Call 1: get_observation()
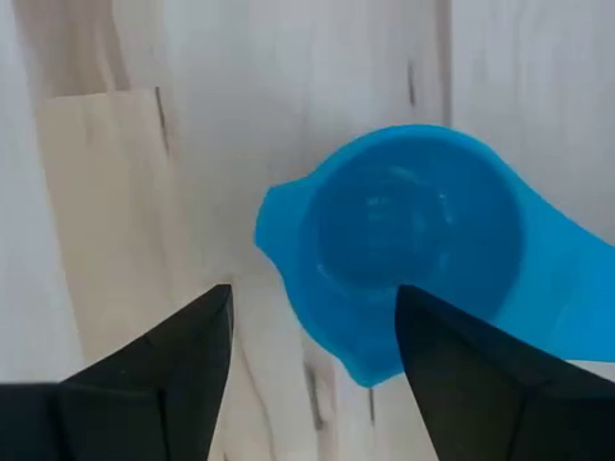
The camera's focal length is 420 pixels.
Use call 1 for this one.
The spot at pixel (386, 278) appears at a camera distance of 5.6 inches.
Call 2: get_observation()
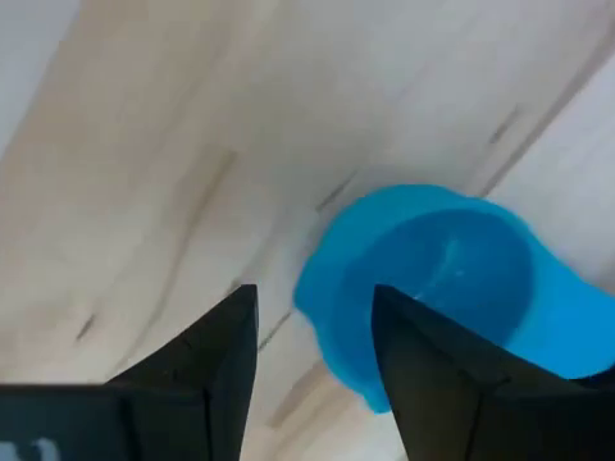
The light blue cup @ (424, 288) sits 5.1 inches from the camera.
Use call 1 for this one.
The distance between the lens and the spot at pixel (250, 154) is 5.3 inches.
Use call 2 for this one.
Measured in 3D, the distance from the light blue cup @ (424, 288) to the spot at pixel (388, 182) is 1.4 inches.
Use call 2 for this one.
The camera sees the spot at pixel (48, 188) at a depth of 4.5 inches.
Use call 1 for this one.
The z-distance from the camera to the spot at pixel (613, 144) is 5.8 inches.
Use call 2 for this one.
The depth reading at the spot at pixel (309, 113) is 4.9 inches.
